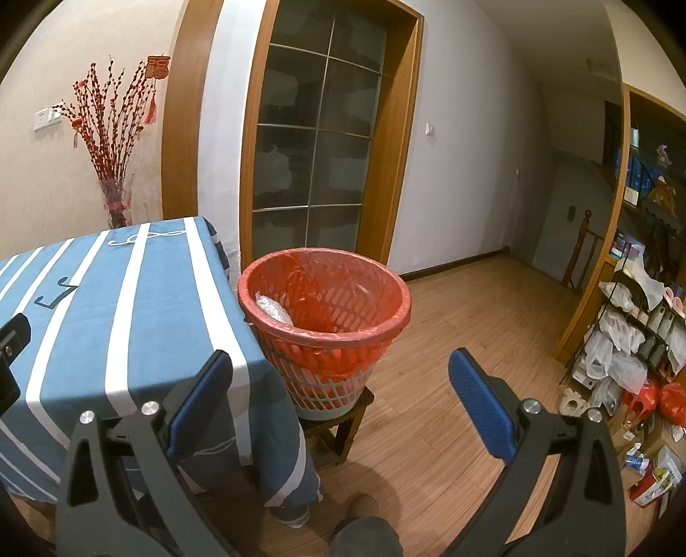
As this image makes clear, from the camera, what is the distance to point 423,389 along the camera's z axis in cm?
113.9

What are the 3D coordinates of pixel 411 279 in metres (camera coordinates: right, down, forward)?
(0.602, -0.006, 2.193)

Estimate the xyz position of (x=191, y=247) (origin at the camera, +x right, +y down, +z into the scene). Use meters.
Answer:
(-0.305, -0.067, 0.471)

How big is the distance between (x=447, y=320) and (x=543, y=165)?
12.244 ft

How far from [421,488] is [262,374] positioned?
2.836 feet

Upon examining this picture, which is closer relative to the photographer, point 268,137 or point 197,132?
point 197,132

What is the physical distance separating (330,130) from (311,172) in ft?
0.985

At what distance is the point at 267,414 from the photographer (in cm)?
27.9

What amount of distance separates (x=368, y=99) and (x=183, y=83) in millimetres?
1231

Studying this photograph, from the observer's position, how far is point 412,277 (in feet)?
7.171

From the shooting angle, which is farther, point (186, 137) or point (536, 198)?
point (536, 198)

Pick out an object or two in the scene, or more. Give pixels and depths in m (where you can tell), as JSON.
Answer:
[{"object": "red plastic bag", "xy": [325, 300], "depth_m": 0.583}, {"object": "wooden floor", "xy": [472, 309], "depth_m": 1.887}, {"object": "small dark wooden stool", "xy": [343, 429]}]

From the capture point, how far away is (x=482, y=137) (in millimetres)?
1929

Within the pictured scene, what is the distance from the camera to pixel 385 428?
934 millimetres

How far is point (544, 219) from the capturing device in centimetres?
354.7

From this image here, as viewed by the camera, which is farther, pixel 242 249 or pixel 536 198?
pixel 536 198

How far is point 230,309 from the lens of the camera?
316 mm

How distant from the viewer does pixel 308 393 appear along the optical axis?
1.320ft
